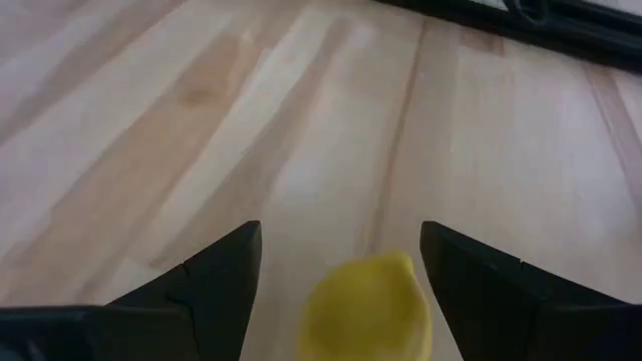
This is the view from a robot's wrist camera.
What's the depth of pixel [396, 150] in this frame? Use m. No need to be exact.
~0.20 meters.
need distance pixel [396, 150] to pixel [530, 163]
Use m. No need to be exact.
~0.09 meters.
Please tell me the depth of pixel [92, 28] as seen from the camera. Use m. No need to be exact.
~0.23 meters.
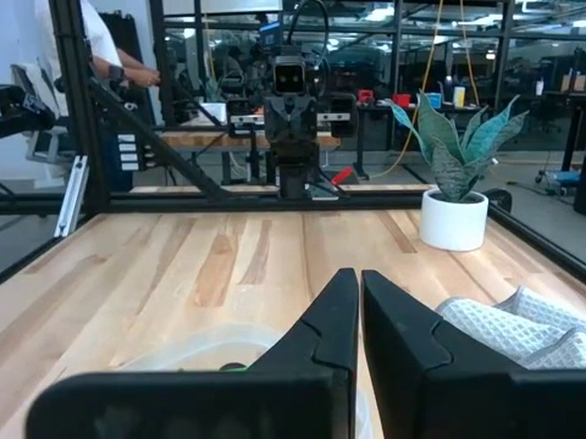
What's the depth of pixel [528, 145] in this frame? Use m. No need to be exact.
~4.63 meters.
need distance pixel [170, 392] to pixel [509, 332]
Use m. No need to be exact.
~0.36 meters.
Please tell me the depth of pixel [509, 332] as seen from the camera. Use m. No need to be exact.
~0.33 meters.
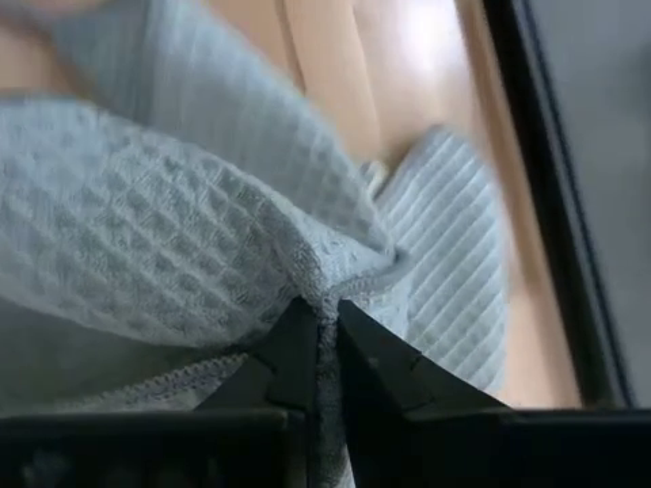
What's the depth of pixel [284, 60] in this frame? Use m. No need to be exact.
~0.22 meters.
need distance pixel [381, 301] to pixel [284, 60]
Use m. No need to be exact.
~0.14 meters.
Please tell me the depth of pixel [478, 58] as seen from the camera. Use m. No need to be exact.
~0.29 meters.
